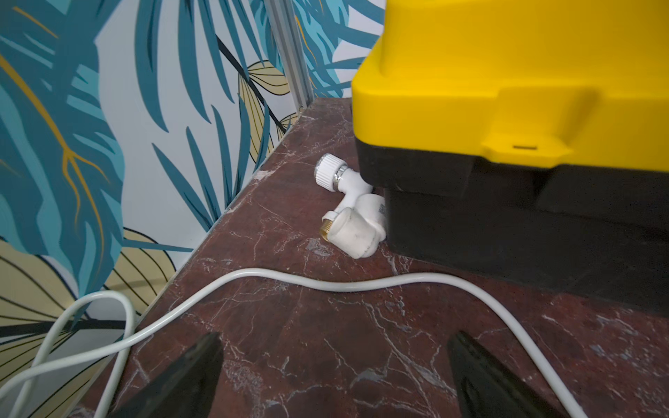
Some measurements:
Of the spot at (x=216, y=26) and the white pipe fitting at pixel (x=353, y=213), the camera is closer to the white pipe fitting at pixel (x=353, y=213).
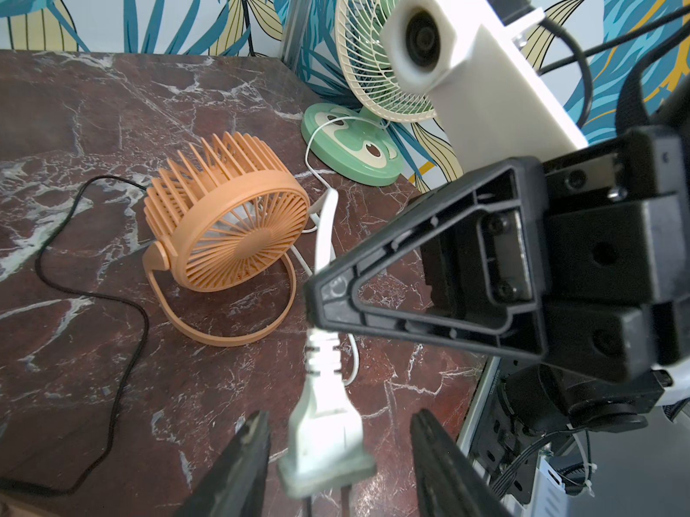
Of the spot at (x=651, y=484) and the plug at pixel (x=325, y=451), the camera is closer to the plug at pixel (x=325, y=451).
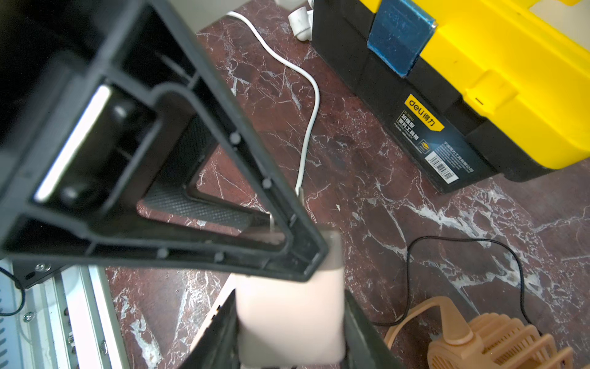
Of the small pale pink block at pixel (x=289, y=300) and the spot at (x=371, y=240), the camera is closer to the small pale pink block at pixel (x=289, y=300).
